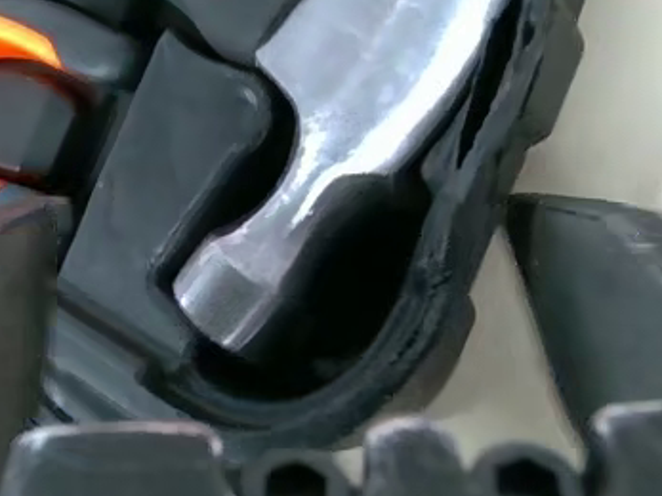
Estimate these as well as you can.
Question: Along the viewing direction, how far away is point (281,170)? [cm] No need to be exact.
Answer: 12 cm

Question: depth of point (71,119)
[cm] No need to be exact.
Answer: 14 cm

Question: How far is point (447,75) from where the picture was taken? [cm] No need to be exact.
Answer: 10 cm

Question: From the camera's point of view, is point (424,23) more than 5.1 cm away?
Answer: yes

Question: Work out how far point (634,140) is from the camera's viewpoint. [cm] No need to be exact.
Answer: 11 cm

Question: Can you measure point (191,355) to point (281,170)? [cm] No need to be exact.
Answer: 3 cm

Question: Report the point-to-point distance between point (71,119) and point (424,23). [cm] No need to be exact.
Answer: 7 cm

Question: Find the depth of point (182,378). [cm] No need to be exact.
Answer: 11 cm

